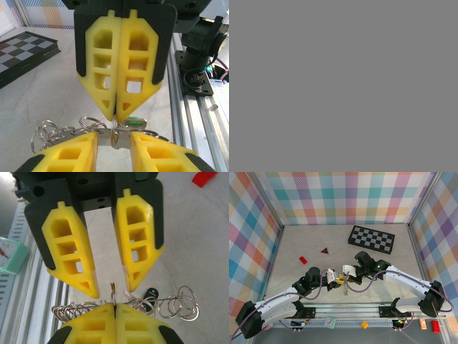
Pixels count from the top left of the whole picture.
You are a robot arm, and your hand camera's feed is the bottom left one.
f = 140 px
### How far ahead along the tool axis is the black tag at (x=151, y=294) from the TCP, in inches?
5 inches along the approach axis.

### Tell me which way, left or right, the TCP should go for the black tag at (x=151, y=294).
The black tag at (x=151, y=294)? right.

